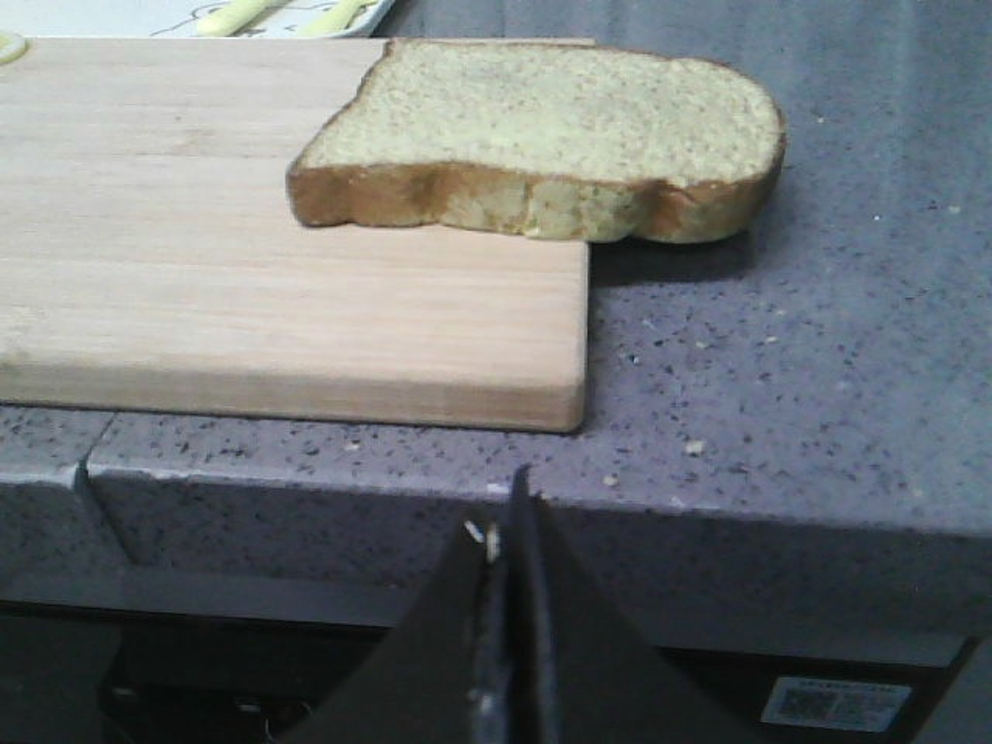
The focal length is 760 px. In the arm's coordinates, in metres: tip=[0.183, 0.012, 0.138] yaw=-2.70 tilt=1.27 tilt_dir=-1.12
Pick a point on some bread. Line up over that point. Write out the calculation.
Bread: at (552, 135)
Going straight down, the gripper lands at: (517, 673)
Gap right in the image: about 0.016 m
Gap up in the image: about 0.153 m
Image right, in the arm's axes = (cos(yaw), sin(yaw)) = (cos(-2.70), sin(-2.70)) = (-0.904, -0.427)
Image up, in the arm's axes = (-sin(yaw), cos(yaw)) = (0.427, -0.904)
Move = gap right * image right + gap up * image up = 0.016 * (-0.904, -0.427) + 0.153 * (0.427, -0.904) = (0.051, -0.145) m
Goal = tip + move = (0.183, 0.012) + (0.051, -0.145) = (0.234, -0.133) m
Length of the move = sqrt(0.051^2 + (-0.145)^2) = 0.154 m
Lined up already (within 0.02 m)? 0.154 >= 0.02, so no
